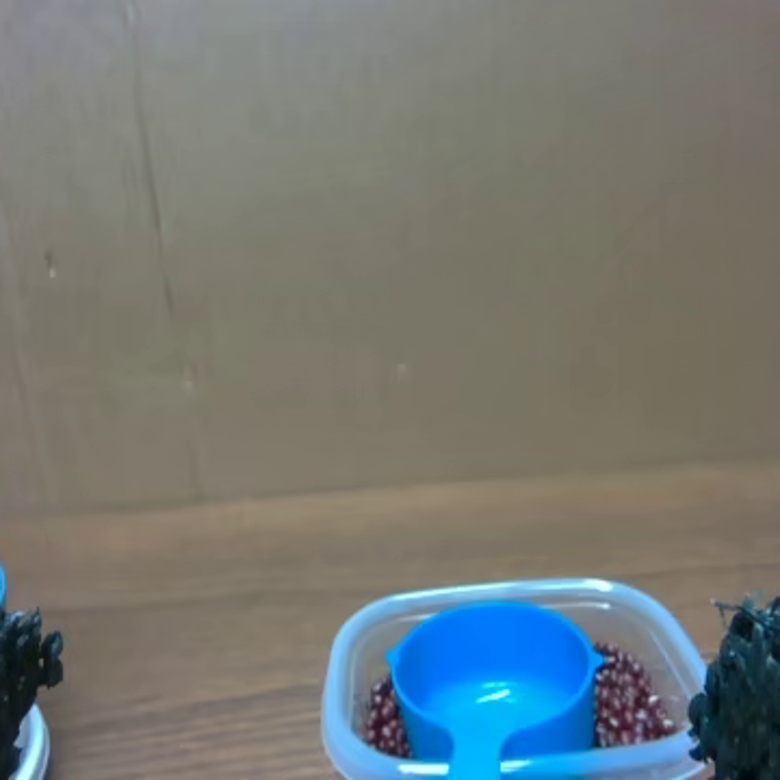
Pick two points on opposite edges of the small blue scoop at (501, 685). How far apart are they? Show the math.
Real size ~ 8.3 cm
Opposite edges: (403, 711), (601, 660)
Size in pixels = sqrt((601 - 403)**2 + (711 - 660)**2) = 204 px
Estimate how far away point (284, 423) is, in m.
0.637
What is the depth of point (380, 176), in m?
0.574
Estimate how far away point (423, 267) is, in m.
0.595
